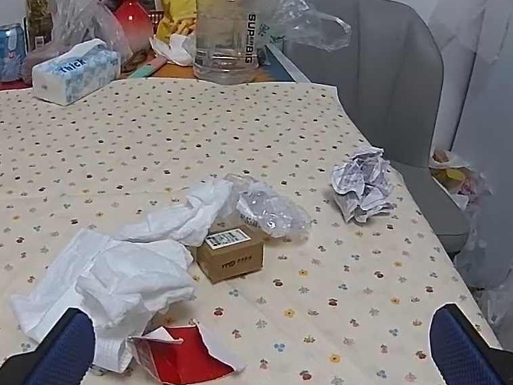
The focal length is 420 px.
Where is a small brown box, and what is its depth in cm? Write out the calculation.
Position in the image: (230, 257)
Opposite edges: (224, 229), (237, 276)
Apparent size = √((237 − 224)² + (276 − 229)²) = 49 px
Real size ≈ 3.9 cm
Distance from the camera = focal length × real size / apparent size = 420 × 3.9 / 49 = 33.4 cm
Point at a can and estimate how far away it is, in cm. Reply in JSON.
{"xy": [8, 51], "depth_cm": 66.8}
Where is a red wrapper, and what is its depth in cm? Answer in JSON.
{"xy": [186, 359], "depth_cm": 25.0}
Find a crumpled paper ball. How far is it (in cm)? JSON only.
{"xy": [362, 183], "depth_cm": 39.7}
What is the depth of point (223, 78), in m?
0.728
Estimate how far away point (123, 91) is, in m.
0.659
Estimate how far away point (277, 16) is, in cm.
73.5
